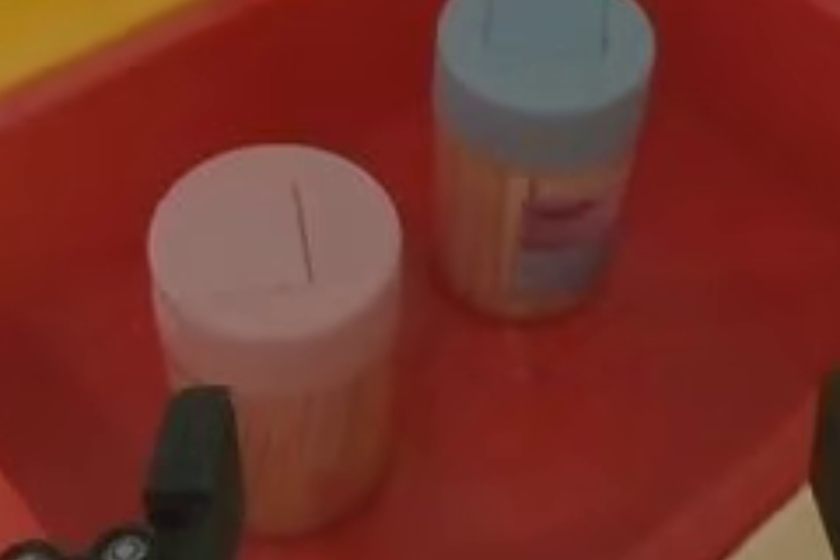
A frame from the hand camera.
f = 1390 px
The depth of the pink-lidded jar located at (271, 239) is twenty-seven centimetres.
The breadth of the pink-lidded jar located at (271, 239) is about five centimetres.
